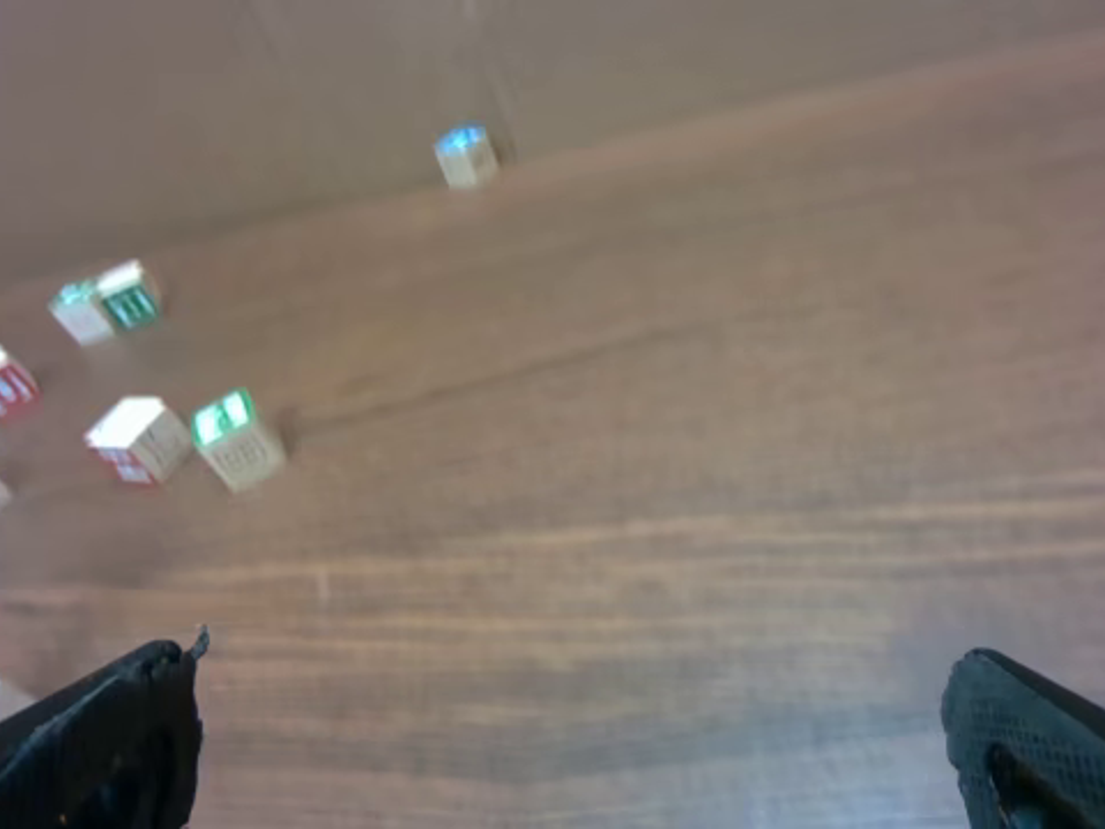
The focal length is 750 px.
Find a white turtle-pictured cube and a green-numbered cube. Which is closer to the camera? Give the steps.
White turtle-pictured cube: at (139, 438), depth ≈ 36.6 cm
Green-numbered cube: at (127, 288), depth ≈ 52.2 cm
Compare the depths: 36.6 < 52.2
Closer to the camera: white turtle-pictured cube
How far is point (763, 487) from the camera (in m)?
0.268
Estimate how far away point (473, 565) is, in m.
0.279
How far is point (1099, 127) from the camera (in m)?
0.383
